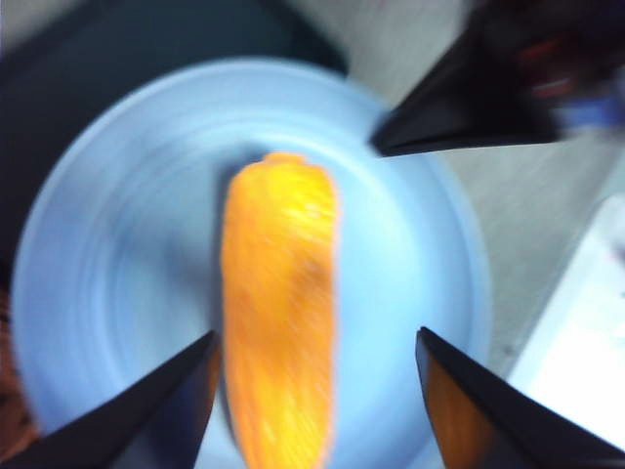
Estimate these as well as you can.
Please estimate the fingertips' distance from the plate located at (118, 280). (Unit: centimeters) Roughly 12.1 cm.
